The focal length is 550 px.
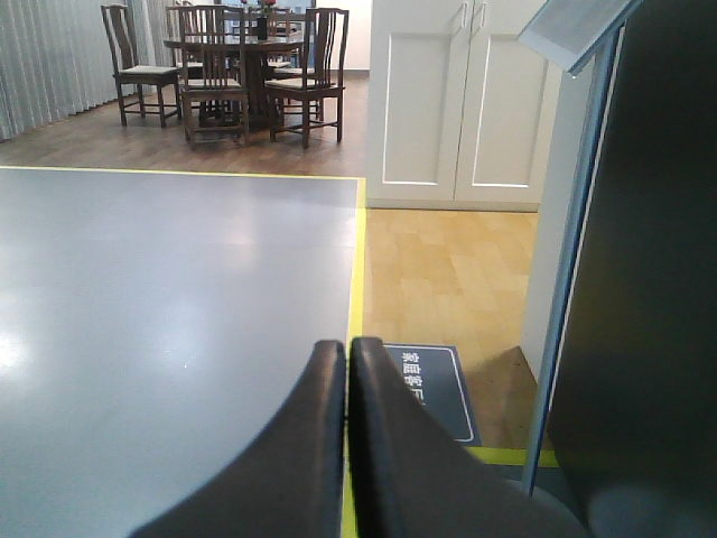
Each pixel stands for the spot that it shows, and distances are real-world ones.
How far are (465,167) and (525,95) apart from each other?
455 millimetres

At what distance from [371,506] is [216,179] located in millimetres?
3502

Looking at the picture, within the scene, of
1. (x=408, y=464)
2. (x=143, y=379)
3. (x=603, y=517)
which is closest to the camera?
(x=408, y=464)

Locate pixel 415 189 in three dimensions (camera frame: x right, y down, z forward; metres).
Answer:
(0.395, -0.330, 2.980)

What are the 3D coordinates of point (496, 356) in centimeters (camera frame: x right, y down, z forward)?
(48.4, 33.1, 173.1)

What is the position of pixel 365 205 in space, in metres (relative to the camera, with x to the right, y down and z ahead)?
(0.130, -0.248, 3.018)

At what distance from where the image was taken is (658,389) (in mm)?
874

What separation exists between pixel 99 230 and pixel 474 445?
6.832 ft

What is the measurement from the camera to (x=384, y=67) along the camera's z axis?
9.036 ft

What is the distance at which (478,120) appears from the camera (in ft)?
9.210

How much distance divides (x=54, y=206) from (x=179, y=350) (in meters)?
1.757

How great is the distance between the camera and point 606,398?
3.457ft

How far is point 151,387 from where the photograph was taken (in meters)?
1.579

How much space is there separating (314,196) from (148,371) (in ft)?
5.516

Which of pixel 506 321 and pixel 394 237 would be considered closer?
pixel 506 321

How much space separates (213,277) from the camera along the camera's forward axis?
2217 millimetres

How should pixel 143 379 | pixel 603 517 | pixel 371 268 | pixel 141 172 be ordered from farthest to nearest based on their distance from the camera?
pixel 141 172, pixel 371 268, pixel 143 379, pixel 603 517

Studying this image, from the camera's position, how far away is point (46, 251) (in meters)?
2.467

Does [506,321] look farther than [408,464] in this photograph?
Yes

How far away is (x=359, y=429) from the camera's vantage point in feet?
0.318

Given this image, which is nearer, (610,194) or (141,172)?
(610,194)

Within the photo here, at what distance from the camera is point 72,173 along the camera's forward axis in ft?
12.072

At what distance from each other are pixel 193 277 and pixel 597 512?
163.7 cm
